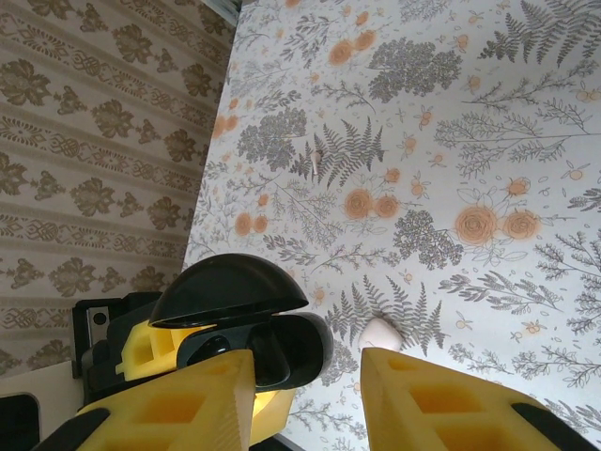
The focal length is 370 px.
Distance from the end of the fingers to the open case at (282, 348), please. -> 1.3 centimetres
